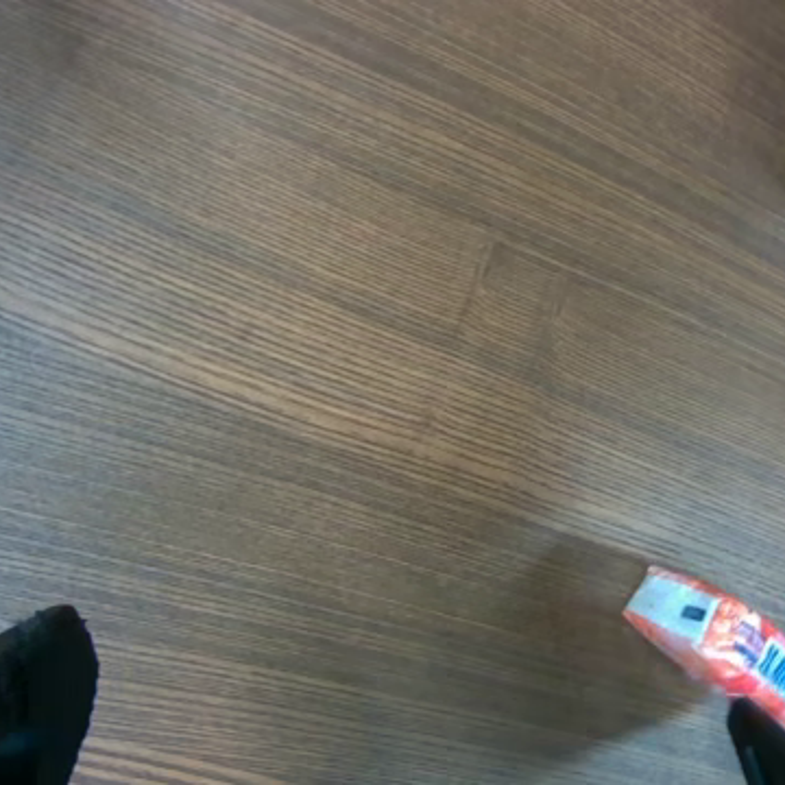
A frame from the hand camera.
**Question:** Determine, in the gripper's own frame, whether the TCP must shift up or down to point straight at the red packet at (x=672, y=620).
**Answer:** Down

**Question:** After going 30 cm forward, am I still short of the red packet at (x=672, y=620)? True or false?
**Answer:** False

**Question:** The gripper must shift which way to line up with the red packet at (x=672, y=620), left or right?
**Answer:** Right

